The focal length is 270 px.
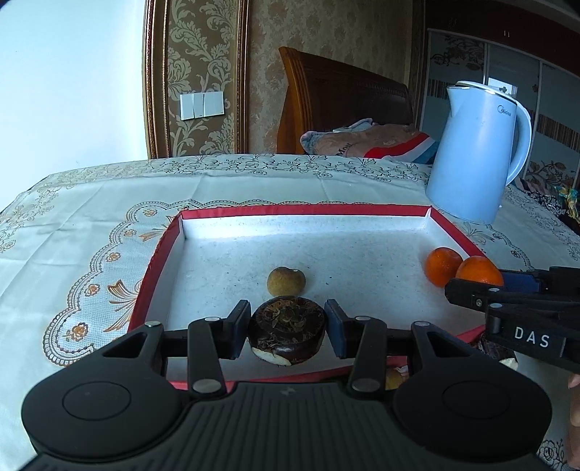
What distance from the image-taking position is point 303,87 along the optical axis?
1066 mm

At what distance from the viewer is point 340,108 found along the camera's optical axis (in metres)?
1.325

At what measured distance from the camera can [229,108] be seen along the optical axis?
0.908 meters

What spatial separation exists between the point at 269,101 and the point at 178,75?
48.6cm

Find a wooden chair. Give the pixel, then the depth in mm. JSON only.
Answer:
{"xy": [340, 97], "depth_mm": 1302}

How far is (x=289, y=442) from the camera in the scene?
42 millimetres

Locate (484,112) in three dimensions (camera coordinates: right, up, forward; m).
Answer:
(0.307, 0.200, 0.303)

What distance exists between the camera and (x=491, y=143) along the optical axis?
32.2 centimetres

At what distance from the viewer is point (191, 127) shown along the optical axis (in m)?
0.827

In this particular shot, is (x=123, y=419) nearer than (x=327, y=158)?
Yes

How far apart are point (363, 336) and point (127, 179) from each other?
50.3cm

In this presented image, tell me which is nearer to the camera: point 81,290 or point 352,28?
point 81,290

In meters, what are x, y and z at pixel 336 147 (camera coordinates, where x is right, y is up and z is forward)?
(0.198, 0.379, 1.040)

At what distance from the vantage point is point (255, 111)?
3.478 ft

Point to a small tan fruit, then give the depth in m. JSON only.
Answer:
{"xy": [286, 282], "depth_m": 0.210}

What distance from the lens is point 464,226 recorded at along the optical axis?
35.4 centimetres

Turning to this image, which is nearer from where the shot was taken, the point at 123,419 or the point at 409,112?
the point at 123,419

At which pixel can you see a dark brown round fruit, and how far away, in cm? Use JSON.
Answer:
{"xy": [286, 332], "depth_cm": 12.6}

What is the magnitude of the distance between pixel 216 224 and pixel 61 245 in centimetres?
21.8

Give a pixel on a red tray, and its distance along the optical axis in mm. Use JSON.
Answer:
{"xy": [304, 211], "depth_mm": 298}

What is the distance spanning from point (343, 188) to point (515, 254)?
0.304 meters
